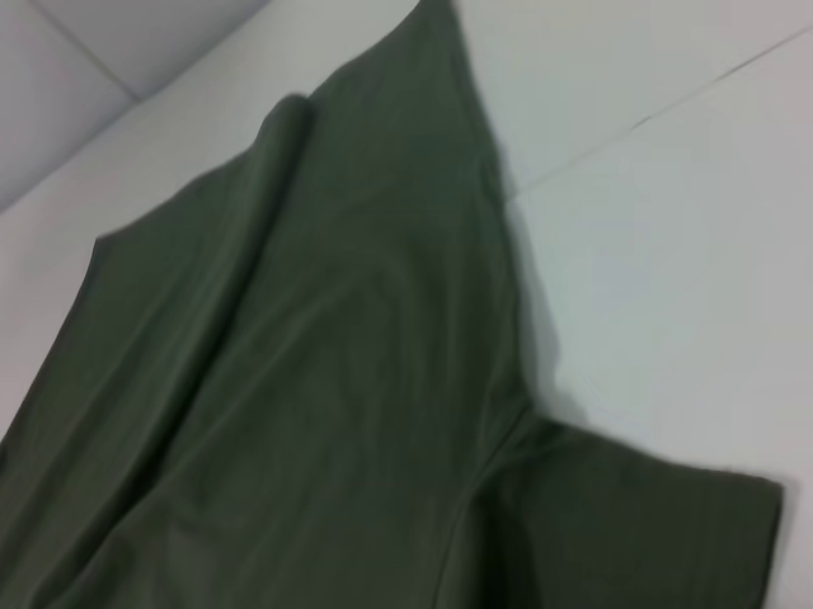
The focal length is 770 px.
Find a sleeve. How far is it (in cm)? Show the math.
Location: (605, 525)
Edge pixels: (486, 503), (770, 560)
Size in pixels = √((770 - 486)² + (560 - 503)²) = 290 px
Physical size ≈ 9.8 cm
Depth = focal length × physical size / size in pixels = 770 × 9.8 / 290 = 26.0 cm
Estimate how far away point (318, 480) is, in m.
0.35
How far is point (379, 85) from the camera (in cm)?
57.9
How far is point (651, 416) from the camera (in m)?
0.27
